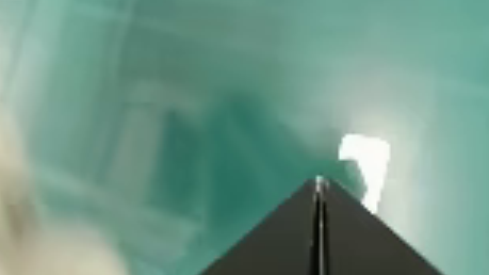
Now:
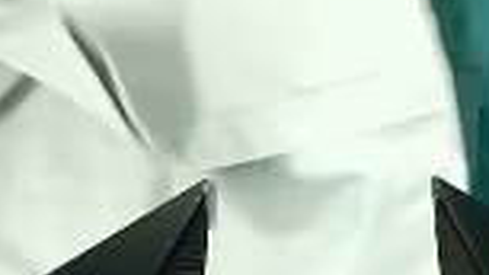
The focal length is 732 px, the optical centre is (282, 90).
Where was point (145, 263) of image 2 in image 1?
on the gripper
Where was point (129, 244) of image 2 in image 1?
on the gripper
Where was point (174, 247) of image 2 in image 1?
on the gripper
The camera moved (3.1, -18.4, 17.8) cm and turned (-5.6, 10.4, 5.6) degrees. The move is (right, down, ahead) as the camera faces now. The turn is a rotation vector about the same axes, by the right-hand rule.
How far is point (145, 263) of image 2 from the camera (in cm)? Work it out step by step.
In image 1: it moves with the camera, so can't triangulate
Depth by eye ≈ 12.4 cm
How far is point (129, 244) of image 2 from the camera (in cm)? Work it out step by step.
In image 1: it moves with the camera, so can't triangulate
Depth by eye ≈ 13.0 cm
